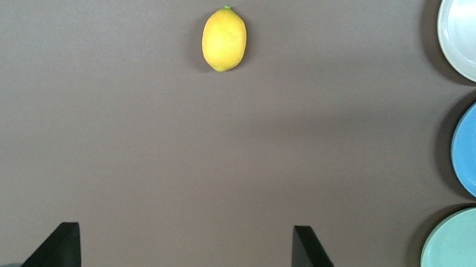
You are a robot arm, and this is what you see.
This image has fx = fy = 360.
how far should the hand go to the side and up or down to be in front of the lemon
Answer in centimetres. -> 2.9 to the right; 13.3 up
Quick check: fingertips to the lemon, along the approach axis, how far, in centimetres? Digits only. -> 34.3
